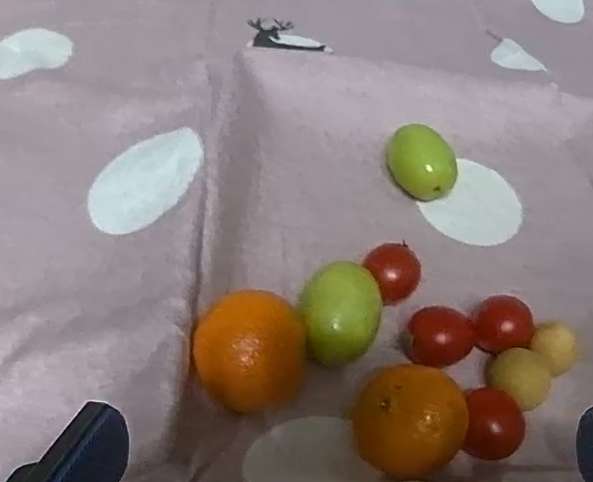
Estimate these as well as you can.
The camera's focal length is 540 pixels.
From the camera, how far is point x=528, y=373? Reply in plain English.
Approximately 20.7 centimeters.

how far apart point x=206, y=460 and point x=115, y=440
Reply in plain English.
Just about 7.6 centimeters.

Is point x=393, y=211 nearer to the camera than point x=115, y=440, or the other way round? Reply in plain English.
The nearer one is point x=115, y=440.

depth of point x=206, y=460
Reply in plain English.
Point x=206, y=460 sits about 17.2 centimeters away.

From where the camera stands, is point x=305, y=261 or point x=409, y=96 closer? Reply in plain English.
Point x=305, y=261, I think.

